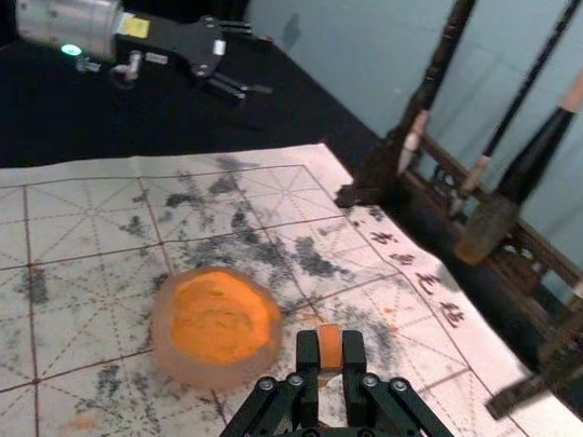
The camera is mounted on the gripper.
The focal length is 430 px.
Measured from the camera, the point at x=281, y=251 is 15.8 inches away.
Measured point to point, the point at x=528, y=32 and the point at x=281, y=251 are 13.4 inches apart.
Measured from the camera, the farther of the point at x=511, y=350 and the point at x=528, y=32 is the point at x=528, y=32.
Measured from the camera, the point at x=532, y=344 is 14.6 inches away.
